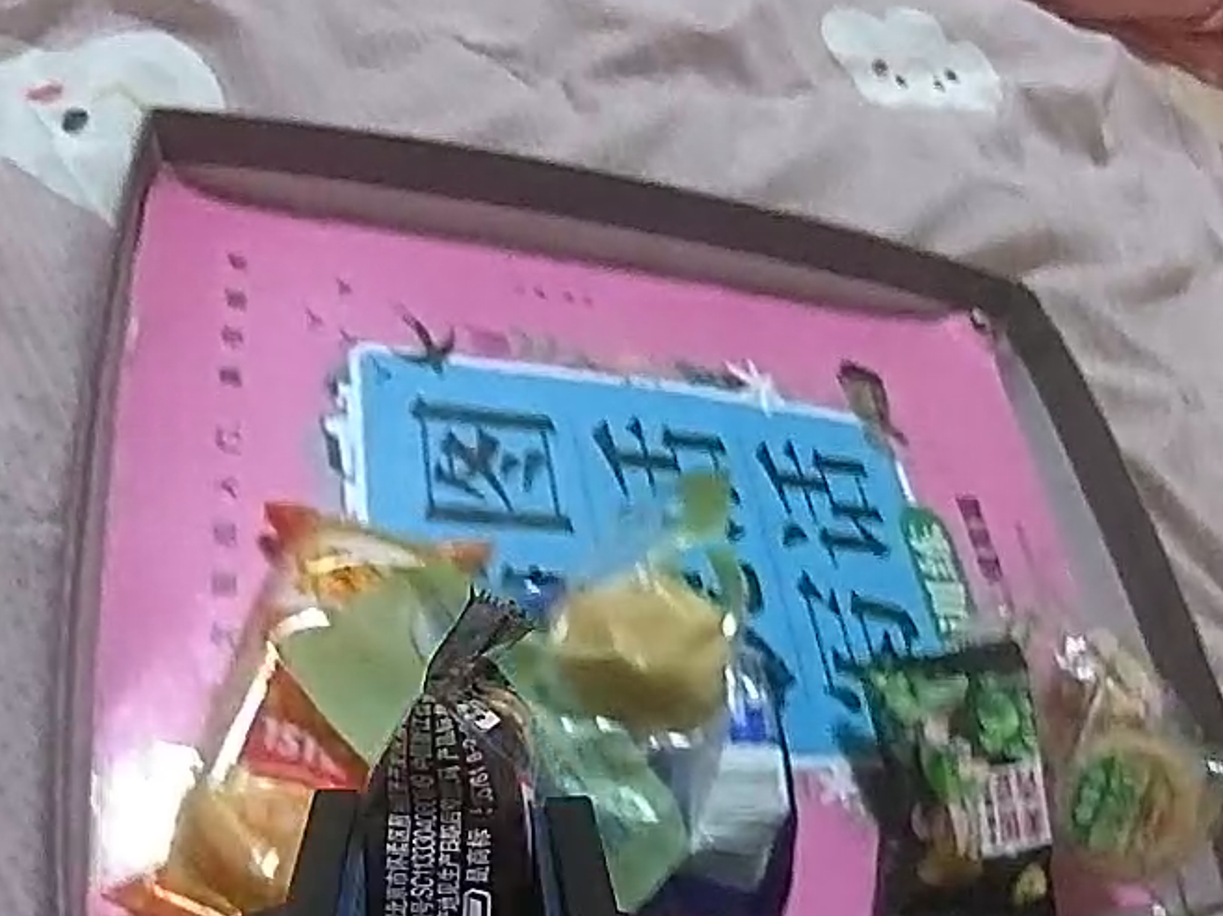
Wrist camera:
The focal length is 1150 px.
Query: After releasing the yellow candy at <638, 654>, which way in the camera image should the wrist move to get to the orange cracker pack, right or left?
Result: left
Query: In a mirrored copy of the camera image, which side of the orange cracker pack would the black-green packet at <963, 785> appear on: left or right?
Result: left
Query: Horizontally in the camera view, the space between the black-green packet at <963, 785> and the yellow candy at <638, 654> lies on which side of the yellow candy at <638, 654>, left or right?
Result: right
